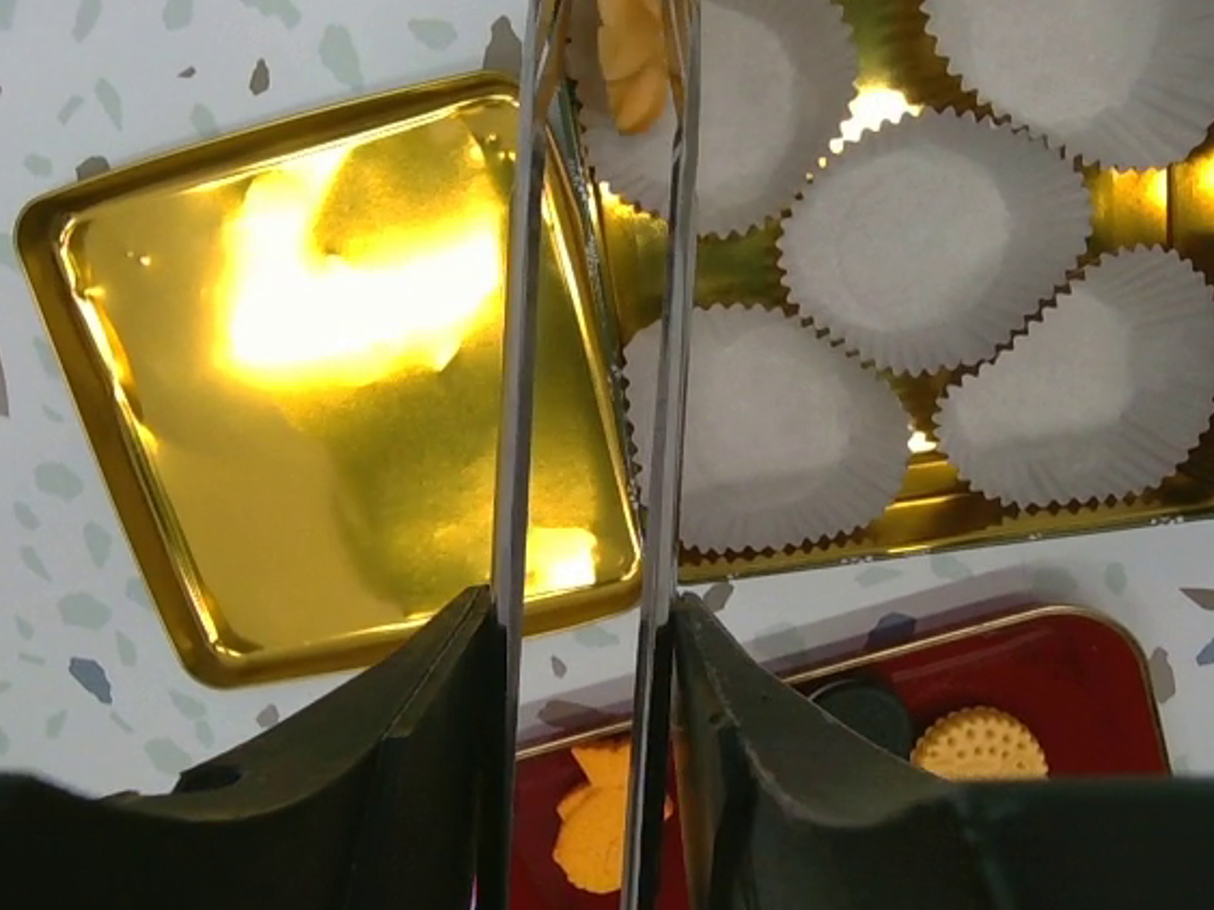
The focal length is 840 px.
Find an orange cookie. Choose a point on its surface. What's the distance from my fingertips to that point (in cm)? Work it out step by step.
Where the fingertips would meet: at (581, 605), depth: about 14.8 cm
Orange cookie: at (975, 740), depth: about 28.1 cm
Forward = object depth - fingertip depth = 28.1 - 14.8 = 13.3 cm
Right of the fingertips: about 12.5 cm
Down from the fingertips: about 6.8 cm
Total distance = sqrt(forward^2 + right^2 + down^2) = sqrt(13.3^2 + 12.5^2 + 6.8^2) = 19.5 cm
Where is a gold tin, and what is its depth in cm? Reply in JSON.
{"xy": [1210, 205], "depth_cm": 22.1}
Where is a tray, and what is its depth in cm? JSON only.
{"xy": [1061, 669], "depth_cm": 28.7}
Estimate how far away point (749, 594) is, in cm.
29.1
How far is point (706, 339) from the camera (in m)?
0.254
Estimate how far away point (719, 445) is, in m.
0.264
